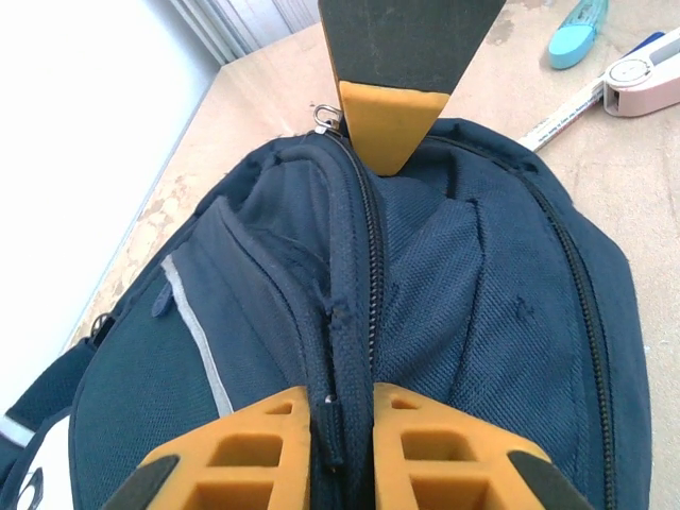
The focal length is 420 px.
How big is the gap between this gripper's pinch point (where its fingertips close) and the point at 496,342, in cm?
4.5

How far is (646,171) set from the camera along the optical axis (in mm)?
248

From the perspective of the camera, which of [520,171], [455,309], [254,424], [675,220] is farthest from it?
[675,220]

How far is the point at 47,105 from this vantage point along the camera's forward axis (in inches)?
21.58

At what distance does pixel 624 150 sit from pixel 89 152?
25.13 inches

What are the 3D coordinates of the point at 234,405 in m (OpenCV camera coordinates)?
(-0.036, 0.052, 0.144)

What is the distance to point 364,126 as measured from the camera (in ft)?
0.44

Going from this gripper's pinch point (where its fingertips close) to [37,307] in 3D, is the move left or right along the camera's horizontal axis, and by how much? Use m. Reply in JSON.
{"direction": "left", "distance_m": 0.377}

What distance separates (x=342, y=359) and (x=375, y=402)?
10 millimetres

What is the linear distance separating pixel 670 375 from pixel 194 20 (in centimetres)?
81.7

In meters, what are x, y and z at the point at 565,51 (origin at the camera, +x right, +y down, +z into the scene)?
(0.177, -0.157, 0.318)

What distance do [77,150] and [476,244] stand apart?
625 mm

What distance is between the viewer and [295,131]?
479mm

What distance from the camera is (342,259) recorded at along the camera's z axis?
0.307 ft

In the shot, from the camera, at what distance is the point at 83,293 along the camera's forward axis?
0.57 m

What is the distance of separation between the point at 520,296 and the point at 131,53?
751 millimetres

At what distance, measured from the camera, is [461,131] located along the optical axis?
0.17 meters

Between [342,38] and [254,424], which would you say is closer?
[254,424]

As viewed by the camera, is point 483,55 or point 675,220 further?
point 483,55

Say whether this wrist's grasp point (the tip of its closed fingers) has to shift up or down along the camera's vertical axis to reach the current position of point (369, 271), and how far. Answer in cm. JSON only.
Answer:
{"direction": "up", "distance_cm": 3.1}

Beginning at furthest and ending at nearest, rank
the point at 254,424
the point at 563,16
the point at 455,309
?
1. the point at 563,16
2. the point at 455,309
3. the point at 254,424

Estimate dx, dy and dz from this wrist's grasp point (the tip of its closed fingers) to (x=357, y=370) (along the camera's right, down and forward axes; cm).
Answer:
(0.2, -1.2, -1.3)

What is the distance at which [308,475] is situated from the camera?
61 millimetres

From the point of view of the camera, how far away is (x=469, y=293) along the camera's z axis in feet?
0.38

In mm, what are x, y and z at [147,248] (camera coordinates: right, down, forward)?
(-227, -8, 498)

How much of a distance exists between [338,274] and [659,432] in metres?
0.18
